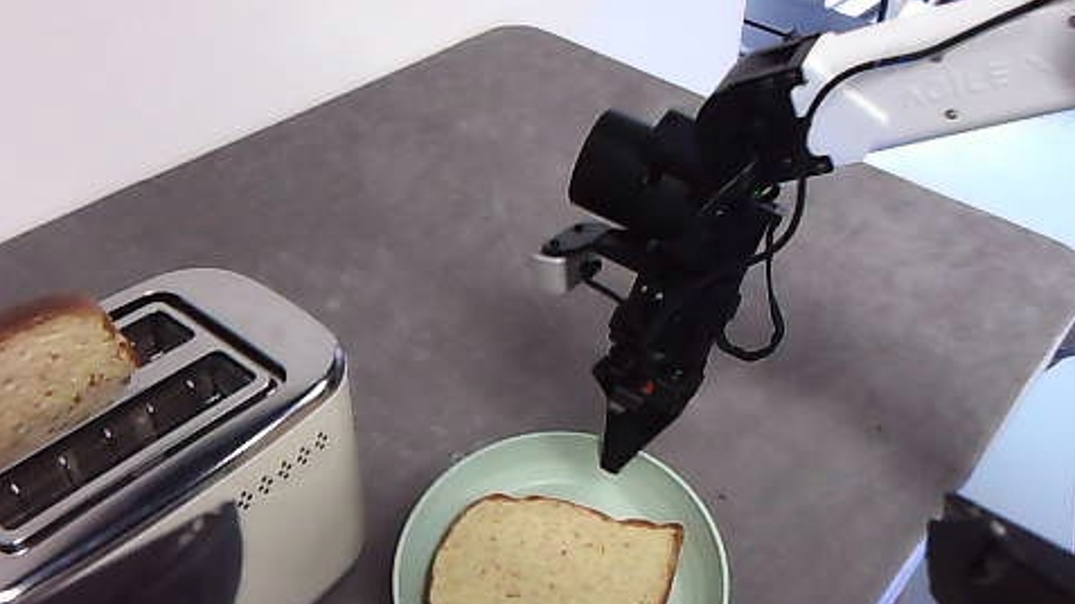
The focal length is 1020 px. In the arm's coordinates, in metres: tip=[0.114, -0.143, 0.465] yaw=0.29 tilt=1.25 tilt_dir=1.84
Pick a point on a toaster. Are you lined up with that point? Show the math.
Toaster: at (231, 415)
Where the gripper would land if lowered vertically: below the picture
Offset right in the picture ≈ -0.171 m
Offset up in the picture ≈ 0.295 m
Picture right, in the arm's axes = (cos(yaw), sin(yaw)) = (cos(0.29), sin(0.29)) = (0.958, 0.286)
Picture up, in the arm's axes = (-sin(yaw), cos(yaw)) = (-0.286, 0.958)
Move = offset right · picture right + offset up · picture up = -0.171 · (0.958, 0.286) + 0.295 · (-0.286, 0.958) = (-0.248, 0.234) m
Target = tip + move = (0.114, -0.143) + (-0.248, 0.234) = (-0.134, 0.091) m
Distance to move = √((-0.248)² + 0.234²) = 0.341 m
Lined up (within 0.02 m)? 0.341 ≥ 0.02, so no
